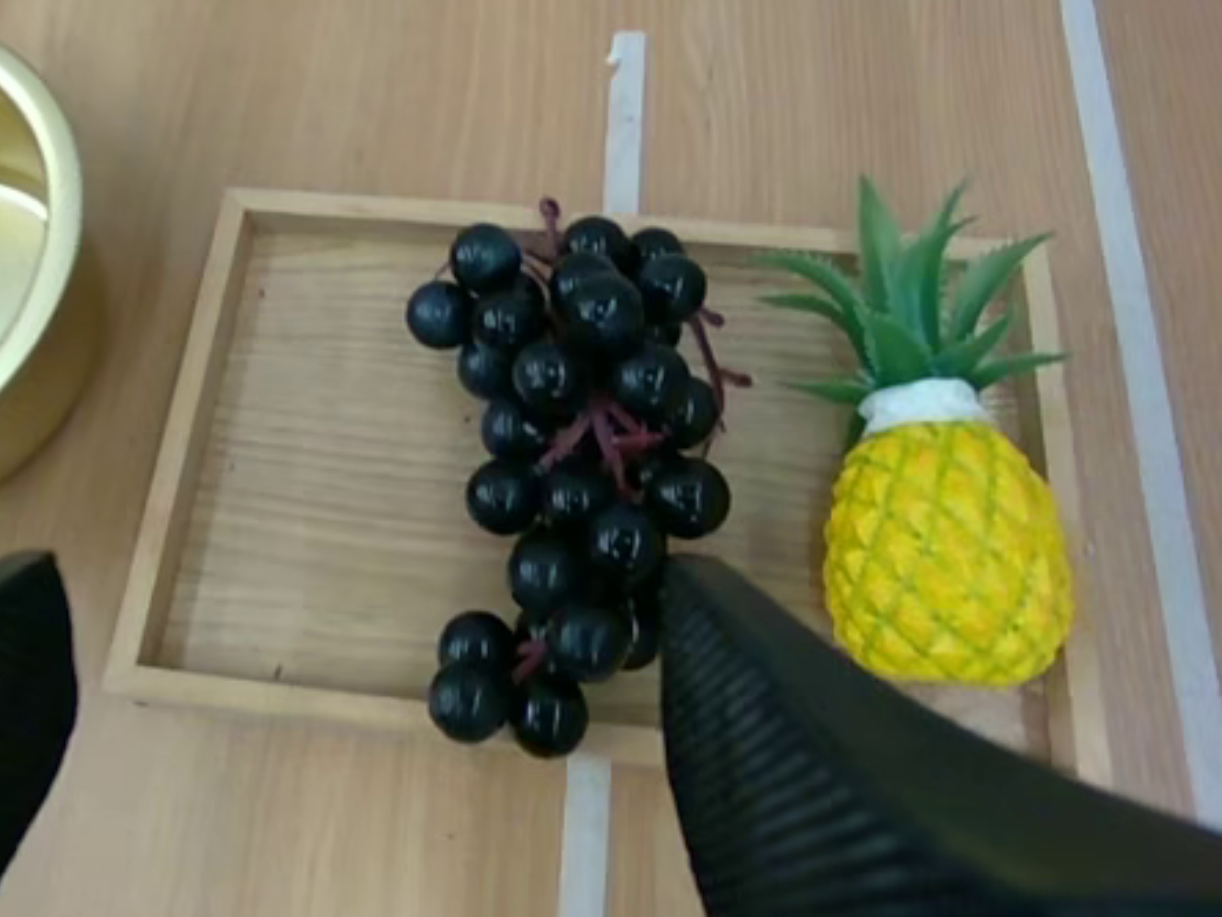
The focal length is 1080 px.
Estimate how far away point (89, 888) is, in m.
0.29
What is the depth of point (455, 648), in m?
0.28
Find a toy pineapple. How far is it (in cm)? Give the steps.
Location: (948, 576)
Edges: (902, 238), (964, 680)
Size in the image = sqrt((964 - 902)**2 + (680 - 238)**2) = 446 px
Physical size ~ 11.2 cm
Distance from the camera = focal length * physical size / size in the image = 1080 * 11.2 / 446 = 27.1 cm
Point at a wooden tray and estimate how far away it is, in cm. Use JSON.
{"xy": [309, 549], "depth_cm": 31.9}
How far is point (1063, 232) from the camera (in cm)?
35.4
